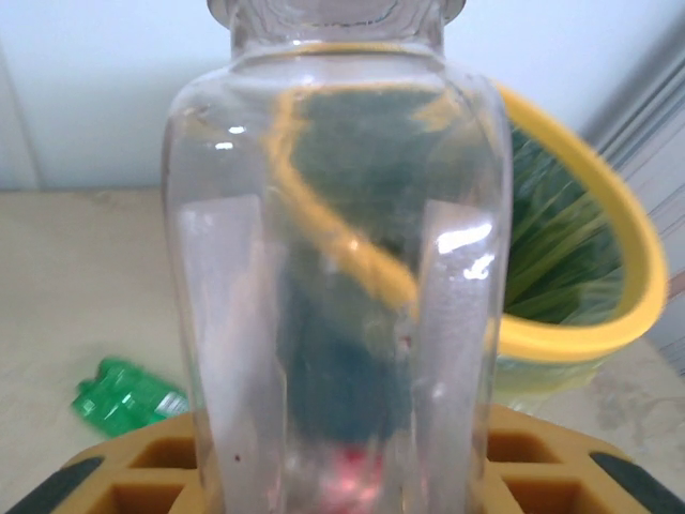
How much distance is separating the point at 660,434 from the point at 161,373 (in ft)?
2.125

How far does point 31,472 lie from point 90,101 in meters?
0.391

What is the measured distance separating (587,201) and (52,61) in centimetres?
54.2

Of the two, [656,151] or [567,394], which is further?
[656,151]

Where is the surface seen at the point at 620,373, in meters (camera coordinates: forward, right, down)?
(0.613, 0.419, 0.176)

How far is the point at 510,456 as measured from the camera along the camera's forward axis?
7.0 cm

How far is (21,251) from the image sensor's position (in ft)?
1.523

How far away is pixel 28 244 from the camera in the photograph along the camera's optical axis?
0.471 meters

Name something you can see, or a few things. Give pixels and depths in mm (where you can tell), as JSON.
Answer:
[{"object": "clear bottle", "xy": [332, 256]}, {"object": "bin", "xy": [607, 333], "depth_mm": 206}]

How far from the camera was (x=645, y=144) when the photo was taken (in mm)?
729

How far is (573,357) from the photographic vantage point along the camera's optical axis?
197 millimetres

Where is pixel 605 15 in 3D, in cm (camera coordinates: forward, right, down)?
(61.8, 40.0, -35.7)

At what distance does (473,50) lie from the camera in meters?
0.596

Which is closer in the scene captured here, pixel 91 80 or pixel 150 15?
pixel 150 15

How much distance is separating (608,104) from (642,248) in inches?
25.44

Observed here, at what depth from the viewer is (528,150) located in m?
0.365

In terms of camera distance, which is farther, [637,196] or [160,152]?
[637,196]

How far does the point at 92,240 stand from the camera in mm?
500
